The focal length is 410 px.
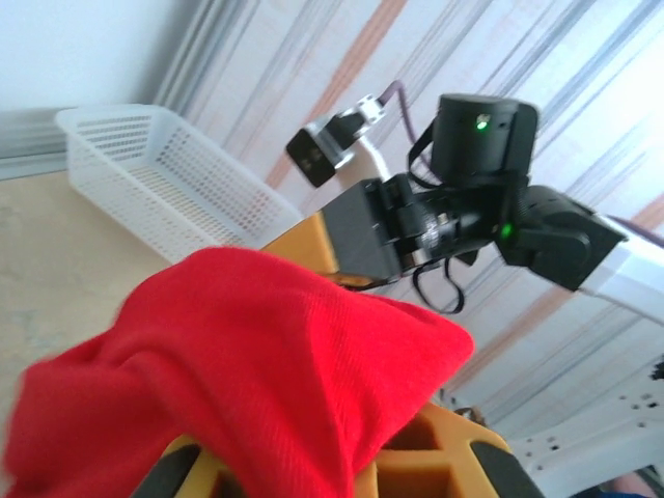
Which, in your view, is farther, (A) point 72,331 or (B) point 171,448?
(A) point 72,331

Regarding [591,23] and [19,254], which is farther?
[591,23]

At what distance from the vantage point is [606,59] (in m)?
0.582

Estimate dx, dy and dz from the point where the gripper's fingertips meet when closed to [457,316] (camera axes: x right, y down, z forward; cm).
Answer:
(24.2, 9.8, 66.5)

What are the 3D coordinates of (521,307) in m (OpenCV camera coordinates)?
(0.347, 0.110, 0.721)

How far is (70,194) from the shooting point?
1.937 ft

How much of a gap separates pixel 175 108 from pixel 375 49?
1.288ft

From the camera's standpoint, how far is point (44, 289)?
1.494 ft

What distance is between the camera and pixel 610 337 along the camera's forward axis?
2.279 ft

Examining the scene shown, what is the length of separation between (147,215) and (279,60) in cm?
35.9

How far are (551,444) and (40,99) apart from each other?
2.761 feet

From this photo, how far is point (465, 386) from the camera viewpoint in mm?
797

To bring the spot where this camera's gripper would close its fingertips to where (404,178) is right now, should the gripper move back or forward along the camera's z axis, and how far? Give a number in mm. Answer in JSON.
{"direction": "forward", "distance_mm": 159}

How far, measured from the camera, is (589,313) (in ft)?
2.270

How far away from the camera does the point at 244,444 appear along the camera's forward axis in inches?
2.40

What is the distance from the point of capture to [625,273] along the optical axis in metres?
0.307

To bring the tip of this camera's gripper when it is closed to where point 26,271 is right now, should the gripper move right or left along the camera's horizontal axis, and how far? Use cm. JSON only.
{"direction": "left", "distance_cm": 34.7}

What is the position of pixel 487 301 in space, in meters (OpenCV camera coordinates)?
(0.290, 0.100, 0.735)

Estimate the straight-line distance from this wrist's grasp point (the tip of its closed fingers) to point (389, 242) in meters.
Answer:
0.160

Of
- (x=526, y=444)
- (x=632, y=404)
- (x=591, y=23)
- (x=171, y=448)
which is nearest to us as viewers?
(x=171, y=448)

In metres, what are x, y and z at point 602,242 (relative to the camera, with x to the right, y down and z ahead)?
(0.202, -0.003, 0.294)

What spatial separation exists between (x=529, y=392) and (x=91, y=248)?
2.582ft

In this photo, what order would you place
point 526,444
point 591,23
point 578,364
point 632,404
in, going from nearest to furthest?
point 632,404 < point 526,444 < point 591,23 < point 578,364

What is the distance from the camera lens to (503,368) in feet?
2.506

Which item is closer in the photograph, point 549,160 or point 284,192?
point 549,160

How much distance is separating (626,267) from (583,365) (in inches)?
20.35

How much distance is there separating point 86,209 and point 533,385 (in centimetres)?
82.5
